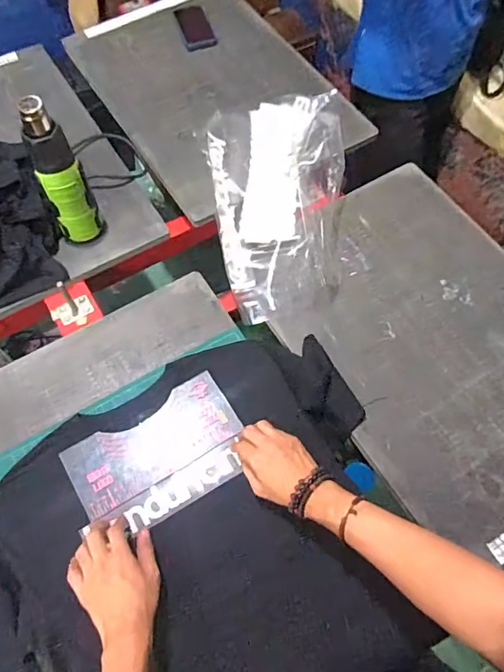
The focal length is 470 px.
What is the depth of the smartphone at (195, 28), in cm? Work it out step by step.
Opposite edges: (187, 6), (204, 49)
Actual size across the line of sight ~ 11.1 cm
Size in the image = sqrt((204 - 187)**2 + (49 - 6)**2) = 46 px
Depth = focal length * actual size / size in the image = 470 * 11.1 / 46 = 113.4 cm
